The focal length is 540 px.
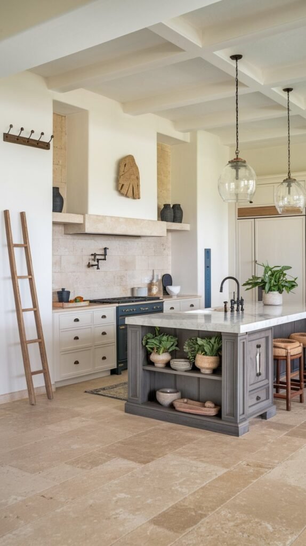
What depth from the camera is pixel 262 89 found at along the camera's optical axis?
6.00m

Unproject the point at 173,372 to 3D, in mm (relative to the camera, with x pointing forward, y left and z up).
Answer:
(4703, -179, -866)

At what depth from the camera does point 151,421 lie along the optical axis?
4742 millimetres

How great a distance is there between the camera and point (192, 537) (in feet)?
8.86

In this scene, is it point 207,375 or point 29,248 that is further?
point 29,248

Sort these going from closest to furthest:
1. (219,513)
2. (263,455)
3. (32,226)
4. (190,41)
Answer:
(219,513)
(263,455)
(190,41)
(32,226)

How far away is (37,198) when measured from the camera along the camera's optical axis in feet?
18.9

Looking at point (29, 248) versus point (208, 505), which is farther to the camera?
point (29, 248)

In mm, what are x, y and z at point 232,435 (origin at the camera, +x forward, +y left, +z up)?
(4340, -636, -1304)

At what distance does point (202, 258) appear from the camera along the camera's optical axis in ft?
27.6

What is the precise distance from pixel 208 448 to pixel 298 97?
4.63 metres

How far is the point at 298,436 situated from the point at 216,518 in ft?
5.40

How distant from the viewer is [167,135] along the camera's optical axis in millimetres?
7824

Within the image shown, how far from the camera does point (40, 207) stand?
5.82m

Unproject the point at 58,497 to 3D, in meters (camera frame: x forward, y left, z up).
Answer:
(3.17, 0.55, -1.31)

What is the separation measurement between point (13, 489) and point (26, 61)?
312 cm

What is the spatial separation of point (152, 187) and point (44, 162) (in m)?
2.06

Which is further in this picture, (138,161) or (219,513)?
(138,161)

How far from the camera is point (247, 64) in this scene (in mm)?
5586

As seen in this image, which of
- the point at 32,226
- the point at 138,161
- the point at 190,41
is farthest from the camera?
the point at 138,161

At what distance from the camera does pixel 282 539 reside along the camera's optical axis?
2.68 meters

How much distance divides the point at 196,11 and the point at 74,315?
3400 millimetres

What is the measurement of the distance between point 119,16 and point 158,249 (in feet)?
16.2
